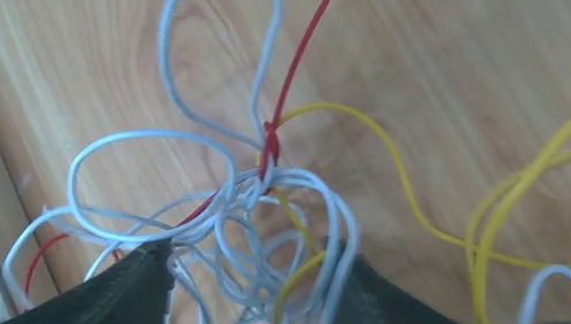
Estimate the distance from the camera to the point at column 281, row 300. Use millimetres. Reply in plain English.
Depth: 159 mm.

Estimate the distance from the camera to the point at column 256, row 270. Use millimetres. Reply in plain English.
Depth: 168 mm.

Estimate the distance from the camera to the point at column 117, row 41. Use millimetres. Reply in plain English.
Depth: 191 mm.

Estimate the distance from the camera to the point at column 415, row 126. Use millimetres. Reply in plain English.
Depth: 150 mm.

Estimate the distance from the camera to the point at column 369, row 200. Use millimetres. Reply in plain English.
Depth: 156 mm.

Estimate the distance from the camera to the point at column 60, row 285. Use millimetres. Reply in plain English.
Depth: 210 mm.

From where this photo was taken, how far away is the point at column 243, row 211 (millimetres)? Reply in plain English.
I'd say 168 mm.

